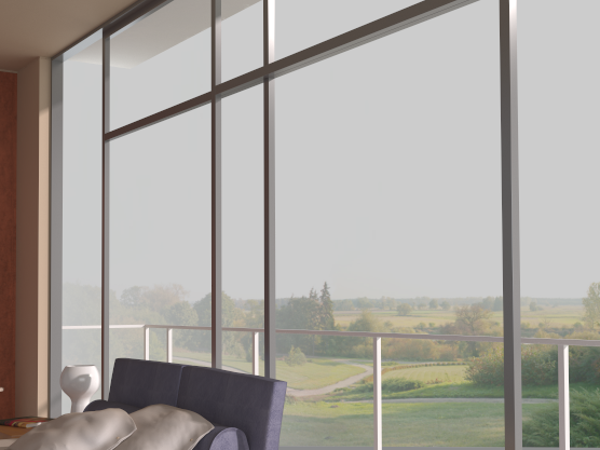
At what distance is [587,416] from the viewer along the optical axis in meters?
23.0

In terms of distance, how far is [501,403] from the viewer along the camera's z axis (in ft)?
76.4

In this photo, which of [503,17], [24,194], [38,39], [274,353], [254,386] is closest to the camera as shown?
[503,17]

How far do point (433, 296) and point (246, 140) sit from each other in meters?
6.17

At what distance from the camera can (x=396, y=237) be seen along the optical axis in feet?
78.6

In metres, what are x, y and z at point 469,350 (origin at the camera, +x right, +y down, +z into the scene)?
(4.22, 3.11, 23.50)

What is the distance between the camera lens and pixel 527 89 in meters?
23.8

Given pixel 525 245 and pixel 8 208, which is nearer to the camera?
pixel 8 208

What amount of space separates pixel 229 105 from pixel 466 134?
20.0 feet

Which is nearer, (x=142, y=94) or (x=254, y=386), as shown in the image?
(x=254, y=386)

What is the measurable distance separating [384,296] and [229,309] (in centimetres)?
396

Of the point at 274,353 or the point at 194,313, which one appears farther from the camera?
the point at 194,313

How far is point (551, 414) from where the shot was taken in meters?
23.1

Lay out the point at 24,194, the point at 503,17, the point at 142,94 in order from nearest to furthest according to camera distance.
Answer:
the point at 503,17, the point at 24,194, the point at 142,94

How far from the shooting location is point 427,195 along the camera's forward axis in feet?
78.5

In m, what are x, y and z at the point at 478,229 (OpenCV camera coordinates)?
(4.46, 0.11, 23.71)

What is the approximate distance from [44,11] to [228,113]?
60.4 feet

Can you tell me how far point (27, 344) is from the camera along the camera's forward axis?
7.55 metres

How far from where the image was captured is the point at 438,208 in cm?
2389

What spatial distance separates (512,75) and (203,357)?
21558mm

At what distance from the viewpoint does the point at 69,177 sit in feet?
82.4

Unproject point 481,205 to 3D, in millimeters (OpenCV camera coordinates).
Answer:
(4541, -484, 23753)

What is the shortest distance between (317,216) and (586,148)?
689cm
